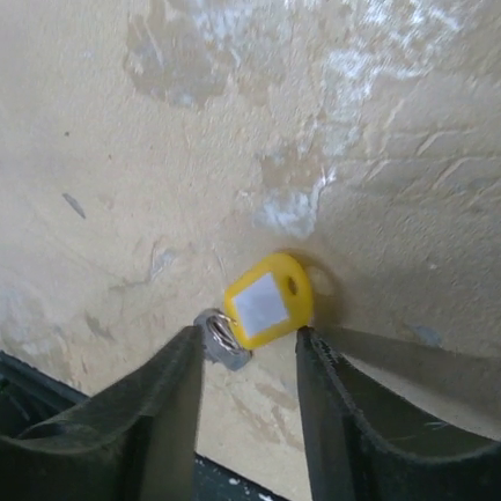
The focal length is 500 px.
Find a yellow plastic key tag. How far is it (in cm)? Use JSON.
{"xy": [269, 299], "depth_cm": 14.7}
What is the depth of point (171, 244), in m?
0.177
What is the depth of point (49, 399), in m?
0.367
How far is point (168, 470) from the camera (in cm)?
9.5
